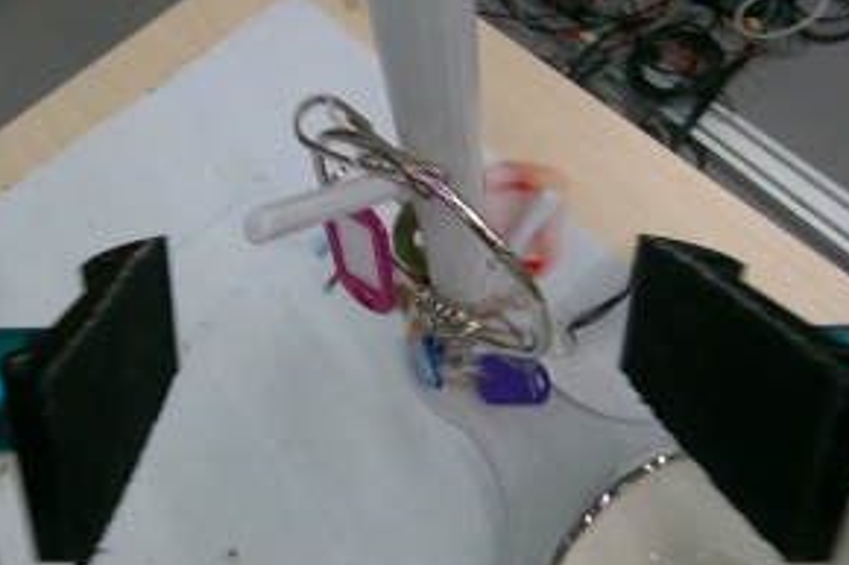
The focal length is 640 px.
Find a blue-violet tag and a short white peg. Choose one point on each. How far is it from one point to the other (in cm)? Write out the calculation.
Blue-violet tag: at (510, 379), depth ≈ 29.6 cm
Short white peg: at (314, 212), depth ≈ 13.4 cm
Difference across the image ≈ 11.0 cm
Depth difference = 29.6 − 13.4 = 16.2 cm
Total distance = √(difference across the image² + depth difference²) = √(11.0² + 16.2²) = 19.6 cm
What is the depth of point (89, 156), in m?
0.453
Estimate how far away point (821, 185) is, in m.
0.990
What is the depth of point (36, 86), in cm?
146.5
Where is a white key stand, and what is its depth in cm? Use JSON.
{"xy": [425, 89], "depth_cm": 12.1}
